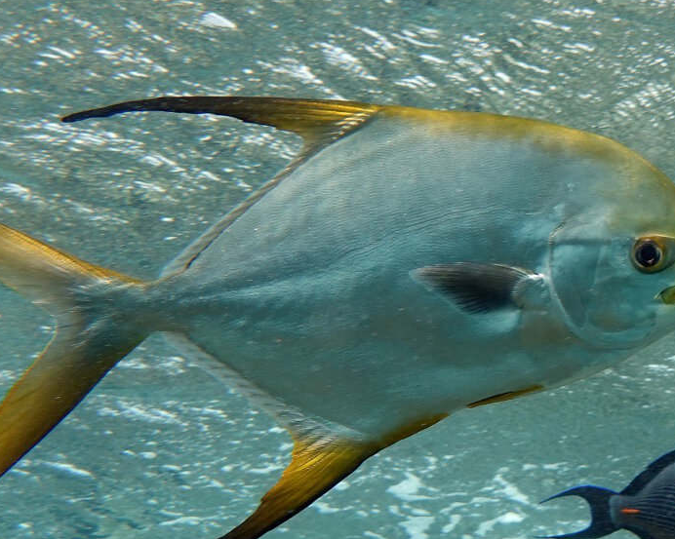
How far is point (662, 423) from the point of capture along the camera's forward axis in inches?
566

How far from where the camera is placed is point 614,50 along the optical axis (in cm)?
774

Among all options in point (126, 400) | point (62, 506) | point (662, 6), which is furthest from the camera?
point (62, 506)

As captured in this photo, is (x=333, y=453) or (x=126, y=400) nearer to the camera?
(x=333, y=453)

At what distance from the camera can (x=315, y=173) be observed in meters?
1.54

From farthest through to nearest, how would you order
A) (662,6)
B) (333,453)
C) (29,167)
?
(29,167)
(662,6)
(333,453)

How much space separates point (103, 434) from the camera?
14142 mm

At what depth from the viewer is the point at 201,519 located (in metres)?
18.5

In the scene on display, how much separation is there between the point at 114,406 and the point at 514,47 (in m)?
9.63

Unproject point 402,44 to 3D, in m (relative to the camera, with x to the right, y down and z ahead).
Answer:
(0.69, -2.41, 7.65)

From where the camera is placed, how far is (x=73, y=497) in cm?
1675

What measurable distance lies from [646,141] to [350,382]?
857 centimetres

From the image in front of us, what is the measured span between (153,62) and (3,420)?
6.99 m

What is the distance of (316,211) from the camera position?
1.48 m

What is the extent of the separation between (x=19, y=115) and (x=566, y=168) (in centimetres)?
803

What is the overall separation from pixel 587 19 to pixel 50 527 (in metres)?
17.9

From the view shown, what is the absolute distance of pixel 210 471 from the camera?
51.9 ft

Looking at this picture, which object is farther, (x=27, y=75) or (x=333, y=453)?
(x=27, y=75)

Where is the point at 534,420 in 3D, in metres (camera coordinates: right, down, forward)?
(3.93, 3.04, 14.02)

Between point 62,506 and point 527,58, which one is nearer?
point 527,58

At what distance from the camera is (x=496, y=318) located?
1.33m

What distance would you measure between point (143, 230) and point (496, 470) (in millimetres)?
10333

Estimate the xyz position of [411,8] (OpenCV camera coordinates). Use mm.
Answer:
(748, -2664, 7296)
